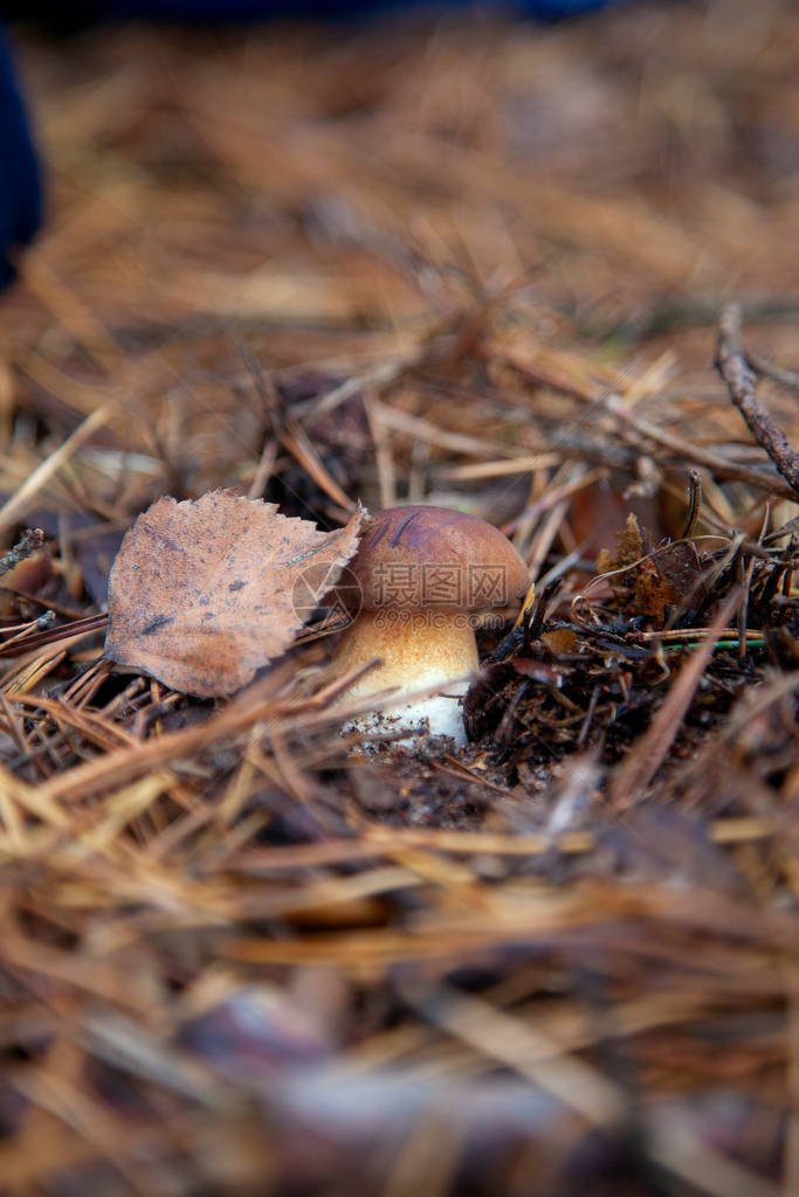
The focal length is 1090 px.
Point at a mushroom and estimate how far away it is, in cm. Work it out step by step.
Position in the image: (425, 614)
Opposite edges: (393, 737), (450, 511)
Size in the image = √((450 − 393)² + (737 − 511)²) = 233 px
Physical size ≈ 5.0 cm
Distance from the camera = focal length × physical size ÷ size in the image = 1090 × 5.0 ÷ 233 = 23.4 cm
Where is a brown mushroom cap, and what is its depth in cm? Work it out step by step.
Position in the image: (436, 561)
Opposite edges: (356, 554), (528, 571)
Size in the image = √((528 − 356)² + (571 − 554)²) = 173 px
Physical size ≈ 3.6 cm
Distance from the camera = focal length × physical size ÷ size in the image = 1090 × 3.6 ÷ 173 = 22.7 cm
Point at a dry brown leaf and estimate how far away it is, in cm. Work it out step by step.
Position in the image: (213, 589)
Opposite edges: (105, 649), (359, 510)
Size in the image = √((359 − 105)² + (649 − 510)²) = 290 px
Physical size ≈ 6.1 cm
Distance from the camera = focal length × physical size ÷ size in the image = 1090 × 6.1 ÷ 290 = 22.9 cm
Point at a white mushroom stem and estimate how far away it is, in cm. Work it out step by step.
Position in the image: (411, 670)
Opposite edges: (363, 610), (465, 742)
Size in the image = √((465 − 363)² + (742 − 610)²) = 167 px
Physical size ≈ 3.6 cm
Distance from the camera = focal length × physical size ÷ size in the image = 1090 × 3.6 ÷ 167 = 23.5 cm
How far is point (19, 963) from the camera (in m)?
0.16
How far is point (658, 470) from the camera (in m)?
0.28
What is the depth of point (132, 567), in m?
0.23
